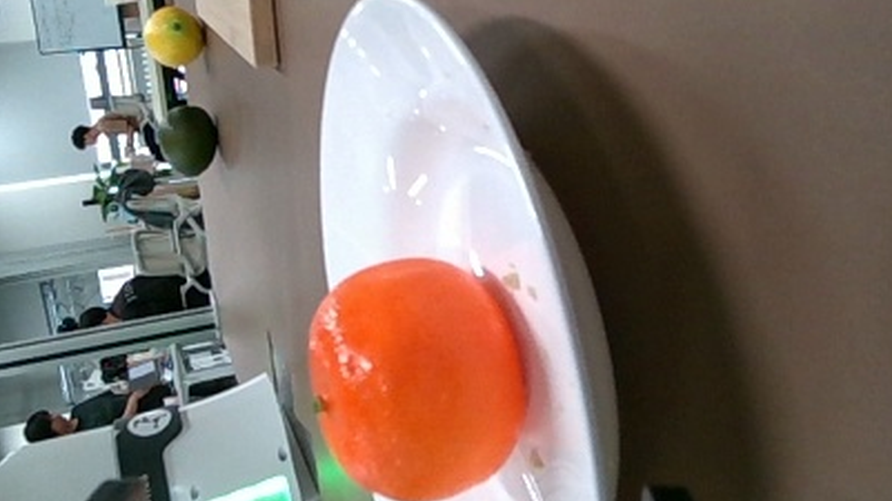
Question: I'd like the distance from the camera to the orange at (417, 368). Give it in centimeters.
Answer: 23.2 centimeters, roughly.

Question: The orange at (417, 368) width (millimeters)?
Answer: Probably around 60 millimeters.

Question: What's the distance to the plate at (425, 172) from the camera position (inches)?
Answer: 11.4 inches or so.

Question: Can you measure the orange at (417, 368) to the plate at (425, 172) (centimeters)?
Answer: It comes to 7.9 centimeters.

